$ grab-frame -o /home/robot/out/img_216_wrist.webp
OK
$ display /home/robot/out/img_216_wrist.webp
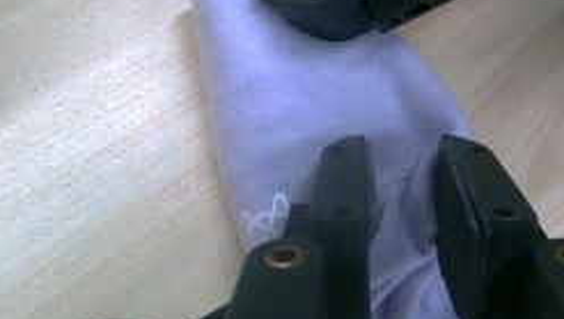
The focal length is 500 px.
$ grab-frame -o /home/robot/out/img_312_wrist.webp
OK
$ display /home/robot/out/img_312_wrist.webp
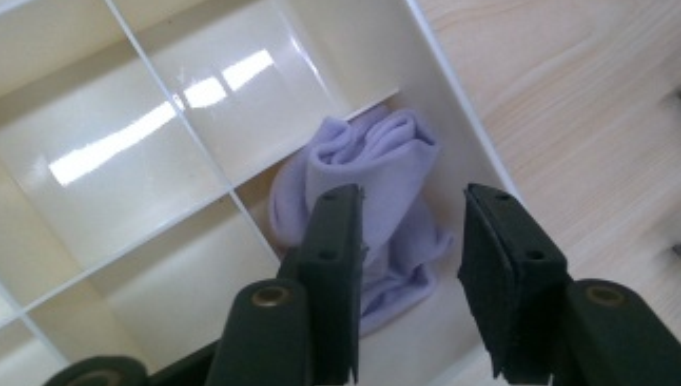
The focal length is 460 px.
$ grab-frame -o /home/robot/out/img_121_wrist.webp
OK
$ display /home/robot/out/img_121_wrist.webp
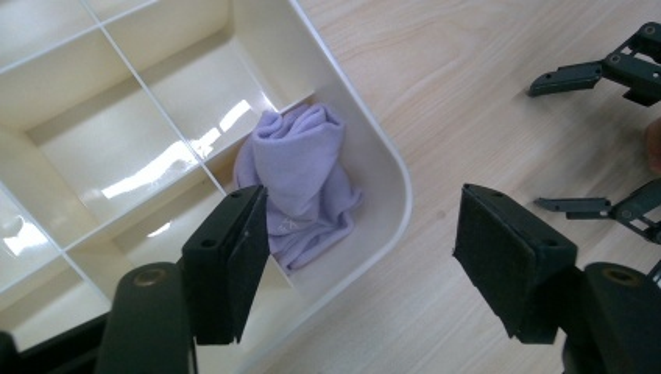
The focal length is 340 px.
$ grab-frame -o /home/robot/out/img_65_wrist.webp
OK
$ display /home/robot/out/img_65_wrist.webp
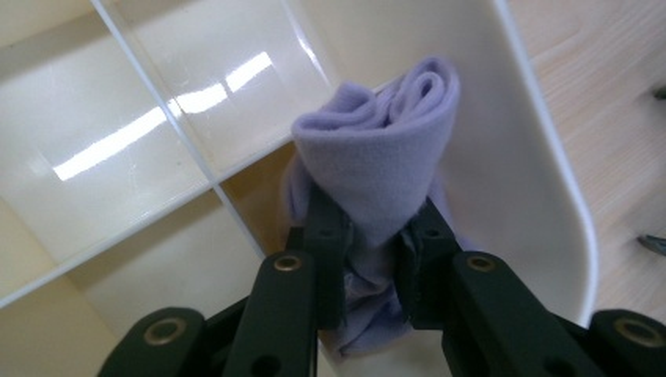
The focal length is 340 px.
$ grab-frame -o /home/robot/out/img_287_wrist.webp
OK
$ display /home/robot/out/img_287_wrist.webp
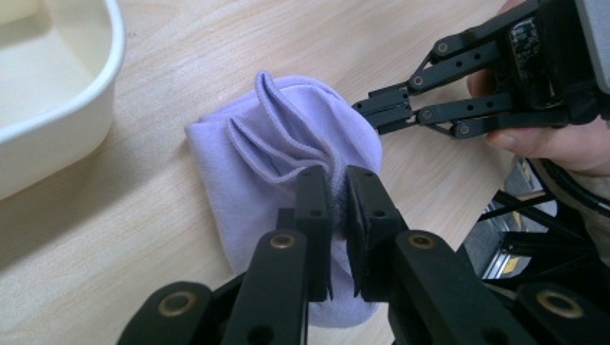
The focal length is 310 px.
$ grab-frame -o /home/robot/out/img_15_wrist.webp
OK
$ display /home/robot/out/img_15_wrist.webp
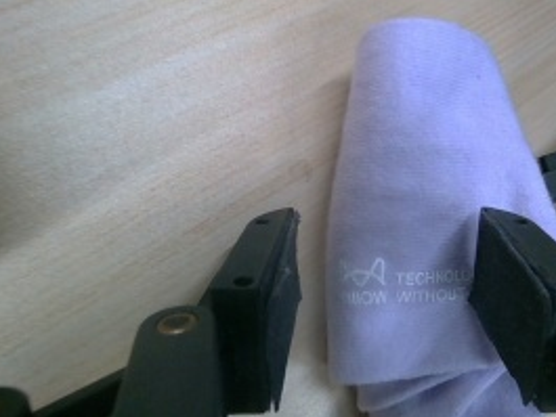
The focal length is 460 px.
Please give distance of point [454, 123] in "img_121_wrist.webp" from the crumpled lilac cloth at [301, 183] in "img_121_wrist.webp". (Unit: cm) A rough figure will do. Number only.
13
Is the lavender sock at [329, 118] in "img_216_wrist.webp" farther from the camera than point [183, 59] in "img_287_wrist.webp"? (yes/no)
No.
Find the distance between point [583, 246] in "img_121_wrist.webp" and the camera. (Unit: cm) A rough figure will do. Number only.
26
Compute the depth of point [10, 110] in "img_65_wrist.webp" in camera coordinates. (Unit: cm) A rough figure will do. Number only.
10
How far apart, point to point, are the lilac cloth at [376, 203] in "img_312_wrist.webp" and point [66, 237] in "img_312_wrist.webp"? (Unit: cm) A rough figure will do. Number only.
11
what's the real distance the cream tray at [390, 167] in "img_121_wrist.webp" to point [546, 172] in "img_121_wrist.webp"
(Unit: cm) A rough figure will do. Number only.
18
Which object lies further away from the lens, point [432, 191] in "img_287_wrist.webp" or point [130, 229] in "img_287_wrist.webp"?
point [432, 191] in "img_287_wrist.webp"
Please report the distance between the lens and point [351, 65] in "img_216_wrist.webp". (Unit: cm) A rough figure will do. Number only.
10
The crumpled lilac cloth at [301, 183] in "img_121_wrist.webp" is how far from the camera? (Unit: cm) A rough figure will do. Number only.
14
